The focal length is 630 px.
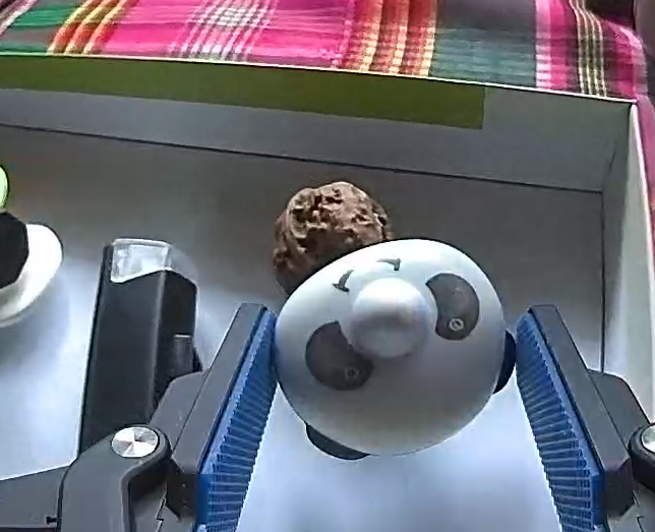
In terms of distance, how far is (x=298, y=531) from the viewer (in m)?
0.126

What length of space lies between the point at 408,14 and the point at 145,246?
0.442 ft

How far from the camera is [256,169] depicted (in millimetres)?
180

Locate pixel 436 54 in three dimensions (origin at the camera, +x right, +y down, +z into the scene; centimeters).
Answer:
(3.7, -7.2, 20.3)

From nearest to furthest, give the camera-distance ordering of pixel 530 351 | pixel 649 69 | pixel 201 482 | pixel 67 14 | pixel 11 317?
1. pixel 201 482
2. pixel 530 351
3. pixel 11 317
4. pixel 649 69
5. pixel 67 14

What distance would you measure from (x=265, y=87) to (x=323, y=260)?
54 mm

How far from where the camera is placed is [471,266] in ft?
0.386

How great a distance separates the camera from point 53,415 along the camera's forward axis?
14.7cm

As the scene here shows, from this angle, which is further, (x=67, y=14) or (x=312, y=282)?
(x=67, y=14)

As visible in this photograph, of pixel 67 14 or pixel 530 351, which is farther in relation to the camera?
pixel 67 14

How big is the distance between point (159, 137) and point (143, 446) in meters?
0.126

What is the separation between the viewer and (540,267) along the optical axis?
151 millimetres

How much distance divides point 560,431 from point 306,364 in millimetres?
47

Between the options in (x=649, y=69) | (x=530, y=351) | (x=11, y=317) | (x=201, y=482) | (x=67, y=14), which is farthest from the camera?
(x=67, y=14)

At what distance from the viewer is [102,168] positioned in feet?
0.622

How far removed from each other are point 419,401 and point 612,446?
40 mm

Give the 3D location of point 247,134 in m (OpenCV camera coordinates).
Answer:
(-0.023, -0.037, 0.176)

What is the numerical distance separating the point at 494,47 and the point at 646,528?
17.4cm

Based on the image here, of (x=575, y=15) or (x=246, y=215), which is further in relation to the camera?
(x=575, y=15)

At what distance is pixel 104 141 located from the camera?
0.639ft

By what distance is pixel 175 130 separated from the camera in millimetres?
183

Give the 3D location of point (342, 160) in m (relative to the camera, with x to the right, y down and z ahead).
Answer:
(0.004, -0.030, 0.174)

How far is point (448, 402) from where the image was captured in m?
0.111
